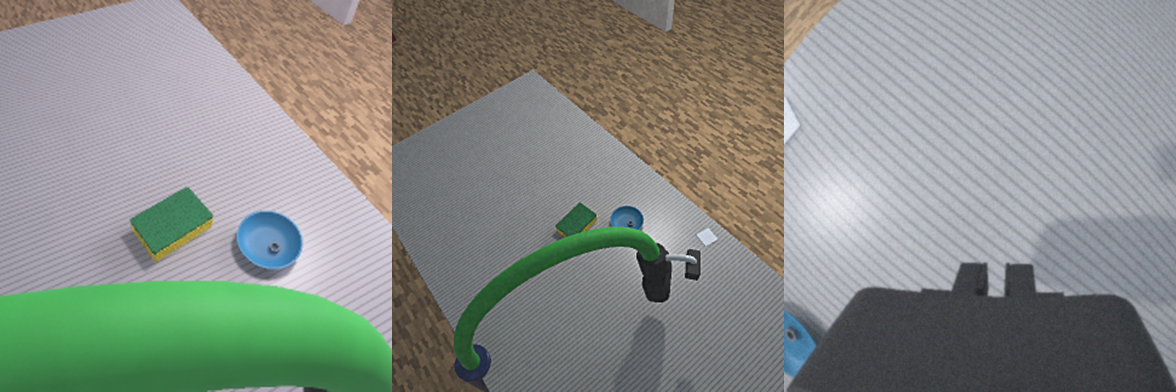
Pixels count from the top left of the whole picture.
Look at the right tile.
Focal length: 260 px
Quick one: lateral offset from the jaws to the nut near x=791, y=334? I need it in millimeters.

left: 251

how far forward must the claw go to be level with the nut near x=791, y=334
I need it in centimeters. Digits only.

1.7

